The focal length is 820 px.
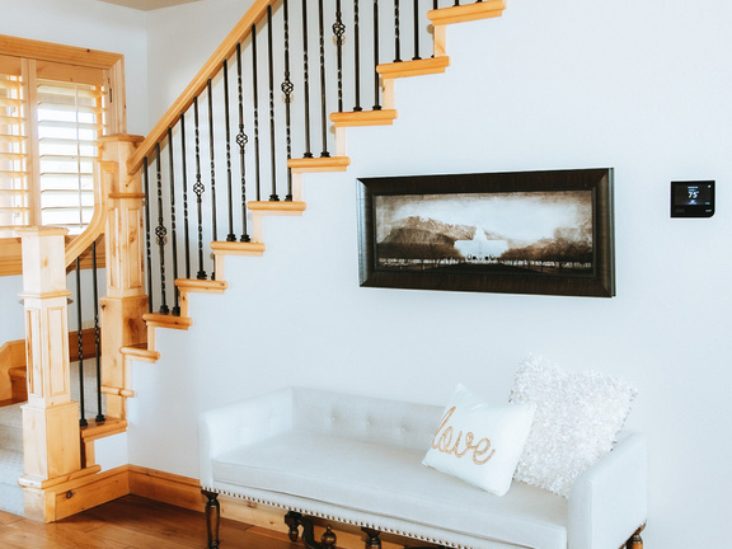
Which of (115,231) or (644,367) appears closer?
(644,367)

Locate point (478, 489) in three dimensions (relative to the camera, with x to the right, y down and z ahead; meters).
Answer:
(0.39, 0.74, 2.83)

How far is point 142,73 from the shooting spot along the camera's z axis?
5.78 meters

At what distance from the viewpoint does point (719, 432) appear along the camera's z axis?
9.15ft

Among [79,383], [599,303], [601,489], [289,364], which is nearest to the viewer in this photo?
[601,489]

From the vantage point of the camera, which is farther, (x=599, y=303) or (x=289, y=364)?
(x=289, y=364)

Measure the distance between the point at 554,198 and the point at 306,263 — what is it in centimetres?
127

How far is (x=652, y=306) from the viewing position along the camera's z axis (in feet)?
9.46

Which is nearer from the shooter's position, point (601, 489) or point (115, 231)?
point (601, 489)

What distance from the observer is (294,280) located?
3.83m

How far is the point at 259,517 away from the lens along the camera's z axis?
159 inches

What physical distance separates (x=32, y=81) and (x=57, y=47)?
297 mm

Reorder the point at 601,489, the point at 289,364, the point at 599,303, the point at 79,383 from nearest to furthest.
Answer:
the point at 601,489
the point at 599,303
the point at 289,364
the point at 79,383

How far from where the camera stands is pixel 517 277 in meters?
3.11

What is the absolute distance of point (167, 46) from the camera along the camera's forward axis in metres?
5.66

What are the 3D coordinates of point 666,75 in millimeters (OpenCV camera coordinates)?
(1043, -690, 2782)

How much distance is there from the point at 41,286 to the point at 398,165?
1922mm

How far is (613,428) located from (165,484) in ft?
8.38

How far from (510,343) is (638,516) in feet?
2.57

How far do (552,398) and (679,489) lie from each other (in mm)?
549

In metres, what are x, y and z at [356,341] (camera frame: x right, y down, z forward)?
(-0.04, 0.29, 3.65)

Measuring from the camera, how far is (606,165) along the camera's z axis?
9.61 ft

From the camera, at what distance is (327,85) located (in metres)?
4.73
